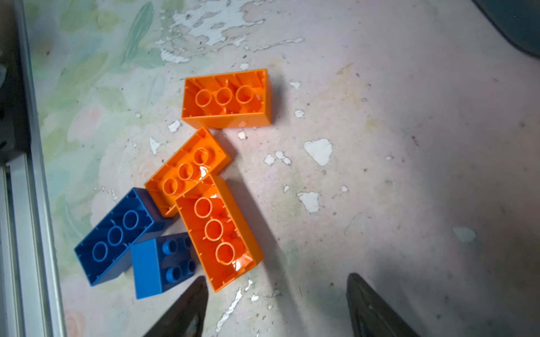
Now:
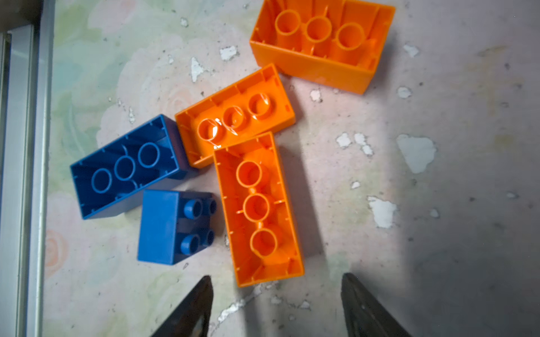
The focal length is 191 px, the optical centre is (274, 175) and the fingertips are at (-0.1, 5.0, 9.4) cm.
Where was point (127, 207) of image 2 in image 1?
[124, 266]
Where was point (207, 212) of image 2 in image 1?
[183, 247]
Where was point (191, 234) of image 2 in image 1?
[173, 266]
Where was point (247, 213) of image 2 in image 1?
[208, 236]
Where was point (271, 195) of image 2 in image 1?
[227, 217]
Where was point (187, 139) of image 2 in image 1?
[157, 198]
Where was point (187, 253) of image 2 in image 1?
[172, 281]
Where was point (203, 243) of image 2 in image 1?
[186, 271]
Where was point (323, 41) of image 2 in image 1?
[229, 102]
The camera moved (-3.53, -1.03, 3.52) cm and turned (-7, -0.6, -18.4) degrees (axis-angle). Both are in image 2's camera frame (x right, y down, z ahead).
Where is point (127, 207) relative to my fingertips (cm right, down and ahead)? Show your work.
Same point in image 1: (124, 266)
Lens distortion: small, but non-square pixels can throw off triangulation
Estimated depth ≈ 11.6 cm
Right of the camera = (x - centre x) × depth / focal length = (127 - 274) × 11.6 / 191 = -8.9 cm
Down from the camera = (y - centre y) × depth / focal length = (207 - 175) × 11.6 / 191 = 1.9 cm
Offset = (right, down, depth) - fingertips = (-8.9, 1.9, 11.6) - (-0.1, 5.0, 9.4) = (-8.8, -3.1, 2.2) cm
Would closing now pinch that exact spot? no
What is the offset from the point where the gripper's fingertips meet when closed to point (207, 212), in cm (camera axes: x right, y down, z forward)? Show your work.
Same point in image 1: (183, 247)
Lens distortion: small
Corrected for the turn = (183, 247) rotated by (7, 0.6, 18.4) degrees = (174, 191)
Disparity in x = 174 - 207 = -33 px
Pixels from centre = 174 - 274 = -100 px
Depth = (focal length × move right - pixels from centre × move ahead) / disparity = (191 × (-3.53) - (-100) × 3.52) / (-33) = (-674.23 - (-352)) / (-33) = -322.23 / (-33) = 9.8 cm
Right of the camera = (x - centre x) × depth / focal length = (207 - 274) × 9.8 / 191 = -3.4 cm
Down from the camera = (y - centre y) × depth / focal length = (212 - 175) × 9.8 / 191 = 1.9 cm
Offset = (right, down, depth) - fingertips = (-3.4, 1.9, 9.8) - (-0.1, 5.0, 9.4) = (-3.3, -3.1, 0.4) cm
Would closing now pinch that exact spot? no
